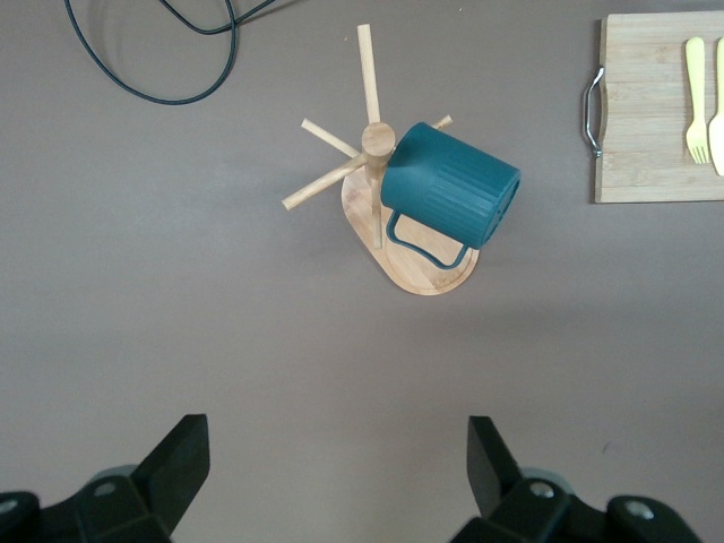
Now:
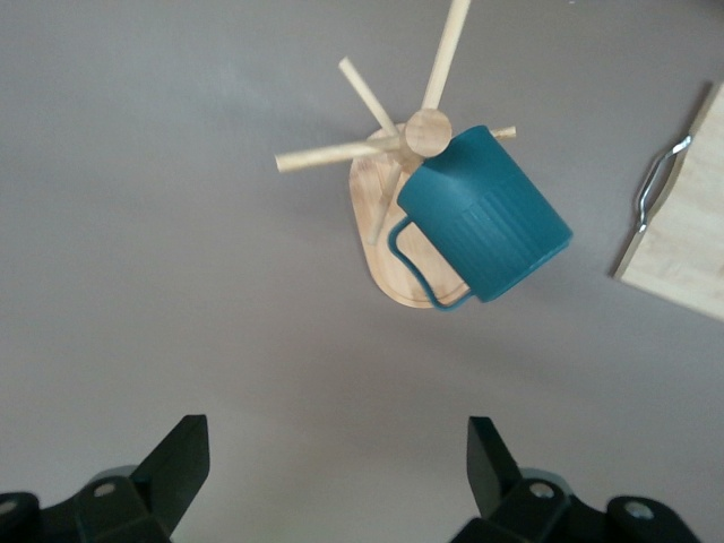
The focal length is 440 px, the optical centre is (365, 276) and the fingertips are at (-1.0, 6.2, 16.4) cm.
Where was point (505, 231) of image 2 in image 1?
[465, 187]
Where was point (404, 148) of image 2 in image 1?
[369, 160]
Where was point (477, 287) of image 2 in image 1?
[467, 238]
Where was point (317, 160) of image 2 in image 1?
[311, 192]
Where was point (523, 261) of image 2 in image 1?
[487, 202]
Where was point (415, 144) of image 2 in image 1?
[372, 150]
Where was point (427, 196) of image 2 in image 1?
[399, 187]
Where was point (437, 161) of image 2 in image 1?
[396, 159]
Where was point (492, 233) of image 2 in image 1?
[457, 192]
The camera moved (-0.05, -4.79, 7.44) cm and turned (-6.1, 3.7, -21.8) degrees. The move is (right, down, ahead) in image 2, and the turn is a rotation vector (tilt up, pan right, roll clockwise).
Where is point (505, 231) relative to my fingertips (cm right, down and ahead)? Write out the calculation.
Match in image 1: (465, 187)
Lens distortion: small
With the camera's turn undone = (465, 187) rotated by (6.1, -3.7, 21.8) degrees = (473, 179)
Disparity in y = 179 - 231 = -52 px
Pixels from centre = 179 - 276 = -97 px
Depth = (focal length · move down - pixels from centre · move ahead) / disparity = (440 · (-4.79) - (-97) · 7.44) / (-52) = (-2107.6 - (-721.68)) / (-52) = -1385.92 / (-52) = 26.7 cm
Right of the camera = (x - centre x) · depth / focal length = (505 - 365) · 26.7 / 440 = 8.5 cm
Down from the camera = (y - centre y) · depth / focal length = (231 - 276) · 26.7 / 440 = -2.7 cm
From the fingertips = (right, down, depth) - fingertips = (8.5, -2.7, 26.7) - (-1.0, 6.2, 16.4) = (9.5, -8.9, 10.3) cm
Between the fingers? no
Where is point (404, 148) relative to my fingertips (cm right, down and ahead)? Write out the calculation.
Match in image 1: (369, 160)
Lens distortion: small
With the camera's turn undone = (369, 160) rotated by (6.1, -3.7, 21.8) degrees = (394, 114)
Disparity in y = 114 - 148 = -34 px
Pixels from centre = 114 - 276 = -162 px
Depth = (focal length · move down - pixels from centre · move ahead) / disparity = (440 · (-4.79) - (-162) · 7.44) / (-34) = (-2107.6 - (-1205.28)) / (-34) = -902.32 / (-34) = 26.5 cm
Right of the camera = (x - centre x) · depth / focal length = (404 - 365) · 26.5 / 440 = 2.3 cm
Down from the camera = (y - centre y) · depth / focal length = (148 - 276) · 26.5 / 440 = -7.7 cm
From the fingertips = (right, down, depth) - fingertips = (2.3, -7.7, 26.5) - (-1.0, 6.2, 16.4) = (3.3, -13.9, 10.1) cm
Between the fingers? no
